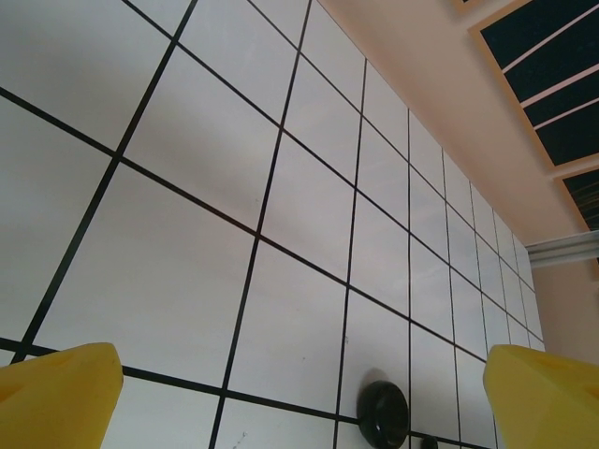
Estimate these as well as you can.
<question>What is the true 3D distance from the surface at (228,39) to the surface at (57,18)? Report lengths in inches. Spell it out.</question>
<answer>Five inches.</answer>
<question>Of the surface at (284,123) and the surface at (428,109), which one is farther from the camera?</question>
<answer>The surface at (428,109).</answer>
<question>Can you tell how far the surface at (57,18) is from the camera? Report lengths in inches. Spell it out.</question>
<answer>Eight inches.</answer>
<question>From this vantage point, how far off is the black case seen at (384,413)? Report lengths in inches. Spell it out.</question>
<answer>Eleven inches.</answer>
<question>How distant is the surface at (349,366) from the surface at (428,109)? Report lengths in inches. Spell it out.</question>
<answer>Sixteen inches.</answer>
